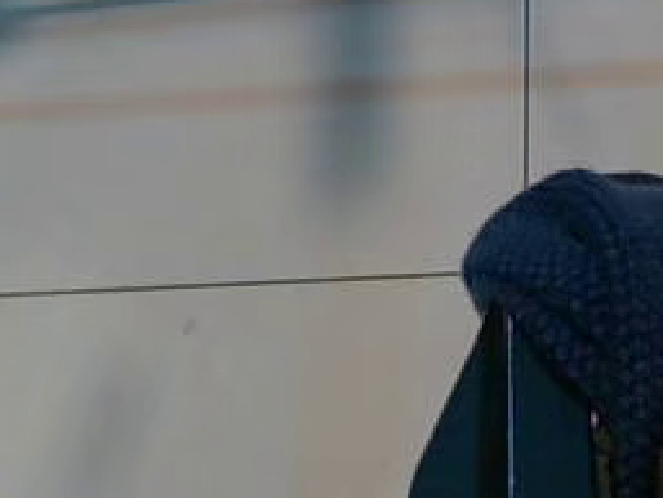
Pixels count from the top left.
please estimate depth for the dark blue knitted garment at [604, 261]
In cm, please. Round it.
Looks like 8 cm.
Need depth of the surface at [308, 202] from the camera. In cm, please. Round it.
About 87 cm from the camera.
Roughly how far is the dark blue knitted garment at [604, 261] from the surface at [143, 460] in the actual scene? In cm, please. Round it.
They're about 79 cm apart.
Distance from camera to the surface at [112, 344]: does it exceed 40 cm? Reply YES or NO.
YES
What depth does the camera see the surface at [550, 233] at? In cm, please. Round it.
Close to 9 cm.
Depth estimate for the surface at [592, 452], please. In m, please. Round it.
Around 0.08 m.
